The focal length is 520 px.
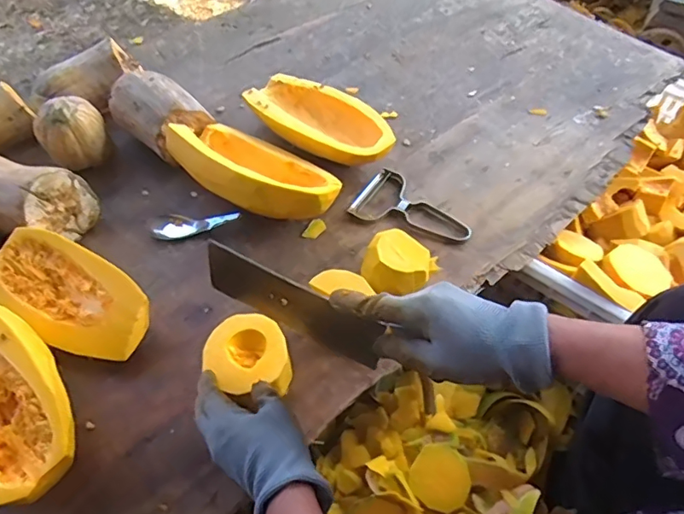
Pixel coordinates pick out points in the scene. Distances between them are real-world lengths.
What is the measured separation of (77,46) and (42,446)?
1.408 metres

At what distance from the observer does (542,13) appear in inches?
37.04

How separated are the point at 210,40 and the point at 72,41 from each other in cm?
83.8

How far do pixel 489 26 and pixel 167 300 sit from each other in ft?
2.374

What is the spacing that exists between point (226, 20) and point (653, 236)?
811 millimetres

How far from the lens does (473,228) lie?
0.650 metres

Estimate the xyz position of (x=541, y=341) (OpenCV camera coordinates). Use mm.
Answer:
(134, 57, 349)

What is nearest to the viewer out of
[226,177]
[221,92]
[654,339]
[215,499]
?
[654,339]

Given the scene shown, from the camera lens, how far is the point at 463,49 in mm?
891

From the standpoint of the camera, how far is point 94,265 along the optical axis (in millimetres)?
563

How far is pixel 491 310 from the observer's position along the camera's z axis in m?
0.379

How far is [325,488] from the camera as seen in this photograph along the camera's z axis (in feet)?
1.320

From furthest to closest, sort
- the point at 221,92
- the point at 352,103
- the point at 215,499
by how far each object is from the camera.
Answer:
the point at 221,92 → the point at 352,103 → the point at 215,499

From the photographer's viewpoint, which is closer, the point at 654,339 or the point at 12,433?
the point at 654,339

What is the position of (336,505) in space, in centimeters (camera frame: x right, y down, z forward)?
(-0.6, 26.1, 54.3)

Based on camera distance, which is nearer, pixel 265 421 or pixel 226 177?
pixel 265 421

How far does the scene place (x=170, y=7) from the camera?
1.627 metres

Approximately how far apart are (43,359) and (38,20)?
1514 millimetres

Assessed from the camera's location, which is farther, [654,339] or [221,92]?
[221,92]

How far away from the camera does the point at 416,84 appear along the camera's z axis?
83.6cm

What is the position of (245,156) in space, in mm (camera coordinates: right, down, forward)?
(-129, -134, 690)

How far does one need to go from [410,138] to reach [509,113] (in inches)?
6.47

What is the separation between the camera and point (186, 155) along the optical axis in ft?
2.089
